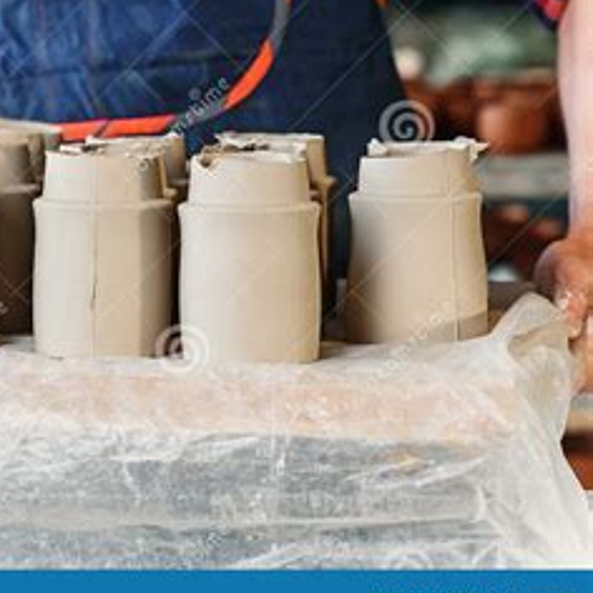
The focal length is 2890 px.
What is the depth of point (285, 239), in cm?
185.9
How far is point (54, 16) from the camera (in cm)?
237.3
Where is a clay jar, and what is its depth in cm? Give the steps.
Location: (250, 262)
Edges: (247, 154), (252, 363)
Span in the image = √((252 − 247)² + (363 − 154)²) = 209 px
Actual span ≈ 13.4 cm
Distance from the camera = focal length × actual span / span in the image = 2890 × 13.4 / 209 = 185.3 cm
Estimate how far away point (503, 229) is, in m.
3.51
